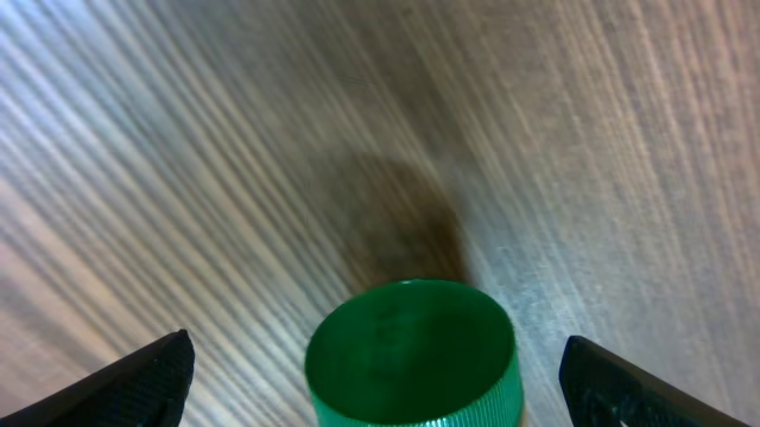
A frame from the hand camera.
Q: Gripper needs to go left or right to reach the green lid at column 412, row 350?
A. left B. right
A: B.
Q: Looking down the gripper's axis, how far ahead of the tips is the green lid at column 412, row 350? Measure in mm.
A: 15 millimeters
